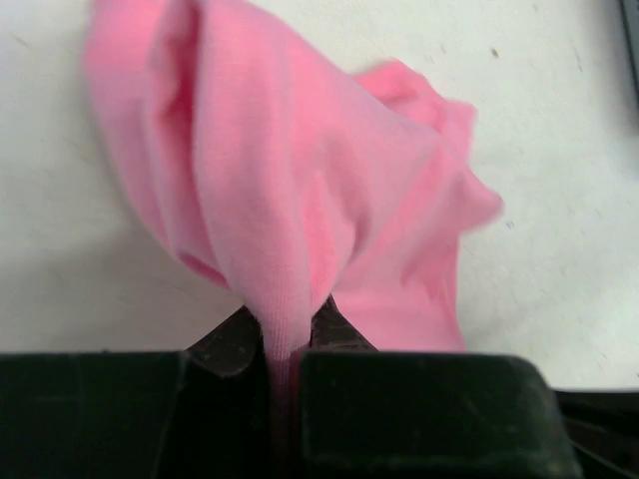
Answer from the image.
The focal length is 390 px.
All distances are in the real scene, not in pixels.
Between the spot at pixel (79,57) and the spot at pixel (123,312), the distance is 131 millimeters.
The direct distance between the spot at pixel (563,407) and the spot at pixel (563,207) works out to 199 millimeters.
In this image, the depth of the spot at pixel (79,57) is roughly 194 millimeters.
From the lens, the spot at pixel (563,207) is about 348 millimeters away.
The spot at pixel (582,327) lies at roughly 352 millimeters from the camera.
